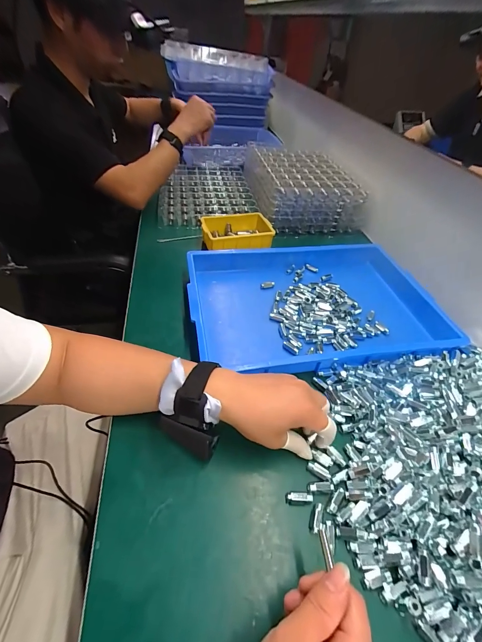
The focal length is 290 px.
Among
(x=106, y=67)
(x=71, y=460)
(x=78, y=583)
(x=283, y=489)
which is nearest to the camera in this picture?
(x=283, y=489)

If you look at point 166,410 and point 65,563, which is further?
point 65,563

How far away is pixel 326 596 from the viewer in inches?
8.47

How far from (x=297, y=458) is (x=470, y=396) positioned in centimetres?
24.1

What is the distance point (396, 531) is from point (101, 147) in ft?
2.89

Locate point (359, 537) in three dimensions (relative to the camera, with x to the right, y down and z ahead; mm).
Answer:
(119, 218, 295)

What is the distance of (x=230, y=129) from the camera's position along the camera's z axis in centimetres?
116.9

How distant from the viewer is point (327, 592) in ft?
0.71

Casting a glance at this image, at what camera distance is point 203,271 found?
59.0 cm

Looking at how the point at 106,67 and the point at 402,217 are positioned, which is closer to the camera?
the point at 402,217

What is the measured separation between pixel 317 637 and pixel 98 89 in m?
1.19

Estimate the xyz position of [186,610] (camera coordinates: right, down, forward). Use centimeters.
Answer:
(-4.8, 25.5, 25.8)

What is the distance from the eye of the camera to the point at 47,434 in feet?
1.50

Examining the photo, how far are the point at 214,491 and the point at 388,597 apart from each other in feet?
0.61

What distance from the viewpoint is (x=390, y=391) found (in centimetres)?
39.5

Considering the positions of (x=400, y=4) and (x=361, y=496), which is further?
(x=400, y=4)

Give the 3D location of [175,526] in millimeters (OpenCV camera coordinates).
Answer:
(-67, 212, 302)

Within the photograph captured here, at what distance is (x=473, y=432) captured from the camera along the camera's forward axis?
0.35m

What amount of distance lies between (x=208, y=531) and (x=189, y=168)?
975mm

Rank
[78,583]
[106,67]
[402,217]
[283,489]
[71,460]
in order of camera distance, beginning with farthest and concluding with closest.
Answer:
1. [106,67]
2. [402,217]
3. [71,460]
4. [78,583]
5. [283,489]

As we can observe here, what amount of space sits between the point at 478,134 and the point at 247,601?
1721mm

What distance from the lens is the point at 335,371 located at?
44.9 centimetres

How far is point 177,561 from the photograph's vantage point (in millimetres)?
283
